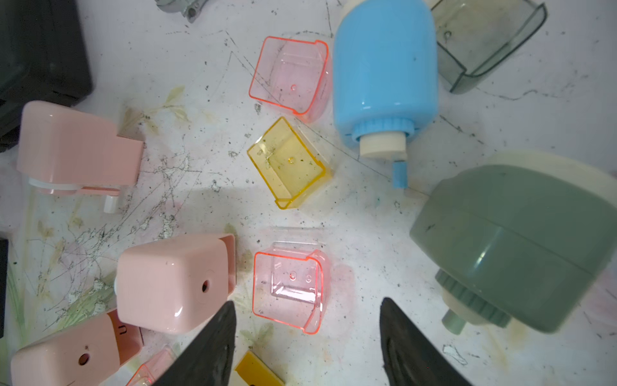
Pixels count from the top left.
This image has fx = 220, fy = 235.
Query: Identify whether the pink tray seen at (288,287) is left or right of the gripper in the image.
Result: Easy: left.
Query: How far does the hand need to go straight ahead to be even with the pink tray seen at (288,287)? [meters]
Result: The pink tray seen at (288,287) is 0.083m ahead.
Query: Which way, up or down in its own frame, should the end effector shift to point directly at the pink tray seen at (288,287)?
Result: Move down.
